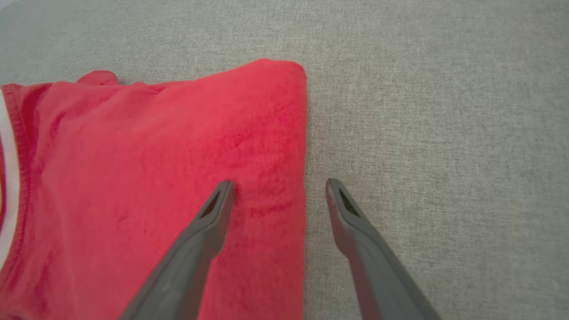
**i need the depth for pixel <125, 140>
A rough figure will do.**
14 cm

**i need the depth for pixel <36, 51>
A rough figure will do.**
26 cm

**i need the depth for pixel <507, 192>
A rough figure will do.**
11 cm

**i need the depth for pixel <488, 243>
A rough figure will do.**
11 cm

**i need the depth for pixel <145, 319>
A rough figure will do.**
5 cm

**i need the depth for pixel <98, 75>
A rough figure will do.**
18 cm

